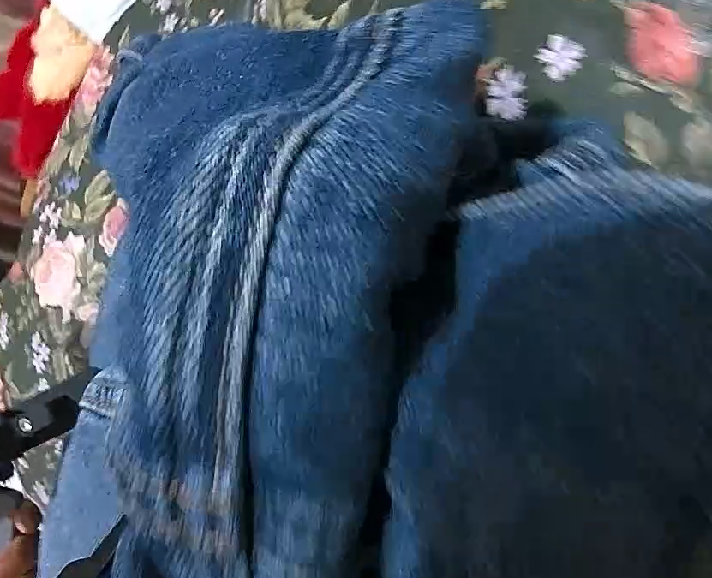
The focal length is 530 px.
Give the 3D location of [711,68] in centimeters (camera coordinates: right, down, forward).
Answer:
(7.4, -5.0, 8.7)

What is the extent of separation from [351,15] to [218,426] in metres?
0.186

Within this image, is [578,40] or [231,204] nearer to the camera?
[231,204]

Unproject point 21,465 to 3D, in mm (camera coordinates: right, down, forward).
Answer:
(-284, 137, 359)

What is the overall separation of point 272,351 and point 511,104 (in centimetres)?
9.9

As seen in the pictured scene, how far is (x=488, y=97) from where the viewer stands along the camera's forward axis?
134 millimetres

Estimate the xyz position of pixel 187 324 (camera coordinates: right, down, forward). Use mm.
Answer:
(-22, 4, 65)

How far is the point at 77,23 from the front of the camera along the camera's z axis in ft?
1.528

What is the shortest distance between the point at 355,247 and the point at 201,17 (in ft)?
1.040

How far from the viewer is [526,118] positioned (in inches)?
4.80

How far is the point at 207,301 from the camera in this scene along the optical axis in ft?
0.213

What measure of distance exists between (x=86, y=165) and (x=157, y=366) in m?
0.363

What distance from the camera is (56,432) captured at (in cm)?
17.9

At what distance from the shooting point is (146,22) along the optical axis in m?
0.332

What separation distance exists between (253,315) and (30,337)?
368 mm

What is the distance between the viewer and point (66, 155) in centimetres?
37.4

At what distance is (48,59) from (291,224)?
593 millimetres

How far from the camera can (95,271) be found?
332 mm

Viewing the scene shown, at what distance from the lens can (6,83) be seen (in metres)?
0.518
